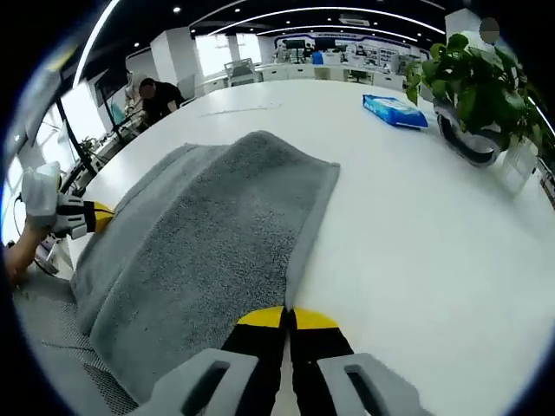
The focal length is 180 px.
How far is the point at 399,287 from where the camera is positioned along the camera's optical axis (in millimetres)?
116

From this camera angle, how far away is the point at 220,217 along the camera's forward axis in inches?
6.26

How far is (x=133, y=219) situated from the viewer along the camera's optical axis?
18.7cm

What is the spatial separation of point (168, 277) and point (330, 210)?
16.0 centimetres

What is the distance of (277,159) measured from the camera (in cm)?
20.8

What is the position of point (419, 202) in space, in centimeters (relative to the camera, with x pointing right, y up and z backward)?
(15.2, 2.1, -16.6)

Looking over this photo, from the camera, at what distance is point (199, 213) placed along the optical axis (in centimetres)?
16.0

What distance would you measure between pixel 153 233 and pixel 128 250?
2.23 inches

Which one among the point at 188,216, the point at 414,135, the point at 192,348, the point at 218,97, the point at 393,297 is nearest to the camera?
the point at 192,348

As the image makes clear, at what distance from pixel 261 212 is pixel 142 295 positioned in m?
0.138

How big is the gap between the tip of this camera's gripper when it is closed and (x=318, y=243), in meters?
0.047

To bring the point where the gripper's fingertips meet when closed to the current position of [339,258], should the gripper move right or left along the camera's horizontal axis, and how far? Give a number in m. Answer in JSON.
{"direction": "right", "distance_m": 0.032}

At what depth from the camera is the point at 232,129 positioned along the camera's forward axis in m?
0.346

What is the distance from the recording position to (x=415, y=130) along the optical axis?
0.291 metres

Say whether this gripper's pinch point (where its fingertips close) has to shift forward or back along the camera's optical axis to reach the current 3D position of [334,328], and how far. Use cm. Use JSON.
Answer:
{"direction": "back", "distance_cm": 4.9}

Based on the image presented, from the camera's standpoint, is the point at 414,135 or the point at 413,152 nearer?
the point at 413,152

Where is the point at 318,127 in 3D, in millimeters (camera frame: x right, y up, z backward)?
(62, 171, -300)

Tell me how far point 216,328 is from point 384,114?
456mm

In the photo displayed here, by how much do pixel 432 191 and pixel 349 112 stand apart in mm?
288

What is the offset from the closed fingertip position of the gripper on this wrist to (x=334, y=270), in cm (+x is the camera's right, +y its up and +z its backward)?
(2.7, 1.7, -0.6)

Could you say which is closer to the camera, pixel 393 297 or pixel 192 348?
pixel 192 348

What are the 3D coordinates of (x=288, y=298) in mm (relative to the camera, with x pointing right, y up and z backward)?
(2, -52, -116)

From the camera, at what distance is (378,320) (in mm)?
104

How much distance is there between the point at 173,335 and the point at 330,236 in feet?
0.505

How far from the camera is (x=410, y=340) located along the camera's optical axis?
87mm

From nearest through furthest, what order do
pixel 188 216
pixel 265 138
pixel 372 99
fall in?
pixel 188 216
pixel 265 138
pixel 372 99

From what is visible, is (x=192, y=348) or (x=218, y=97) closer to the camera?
(x=192, y=348)
